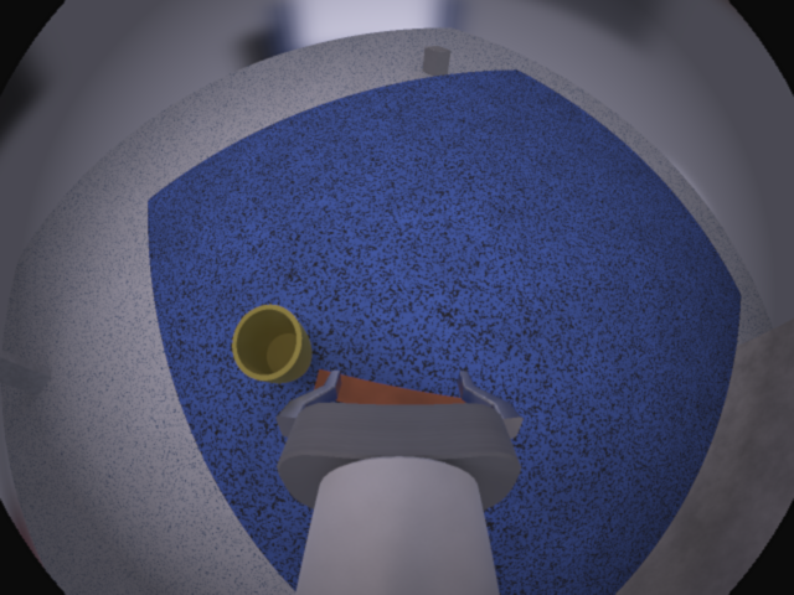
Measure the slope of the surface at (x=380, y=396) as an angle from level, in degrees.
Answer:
Around 0 deg.
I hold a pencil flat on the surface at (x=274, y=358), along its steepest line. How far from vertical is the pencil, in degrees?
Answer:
Around 89 deg.
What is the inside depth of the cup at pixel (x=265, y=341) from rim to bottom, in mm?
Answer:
Around 45 millimeters.
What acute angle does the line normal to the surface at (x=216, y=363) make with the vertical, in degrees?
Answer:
Around 0 deg.
